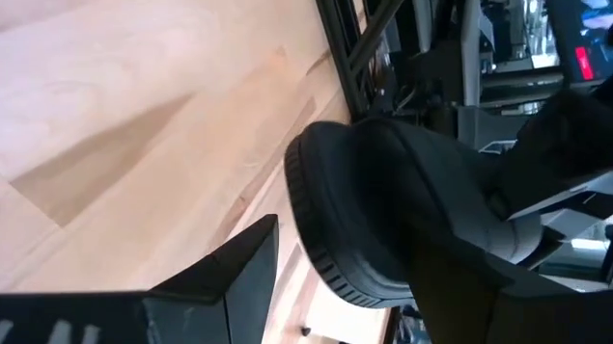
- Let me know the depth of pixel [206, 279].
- Approx. 6.3 cm.
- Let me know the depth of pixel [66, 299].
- Approx. 3.6 cm.
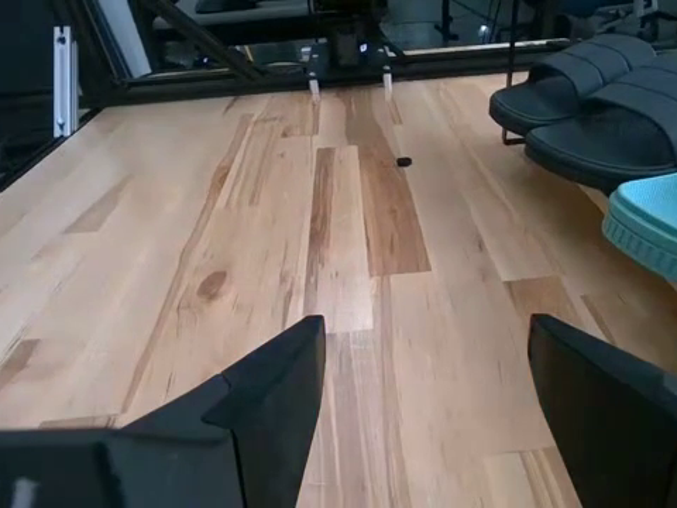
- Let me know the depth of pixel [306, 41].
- Approx. 95.1 cm.
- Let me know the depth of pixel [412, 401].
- Approx. 23.3 cm.
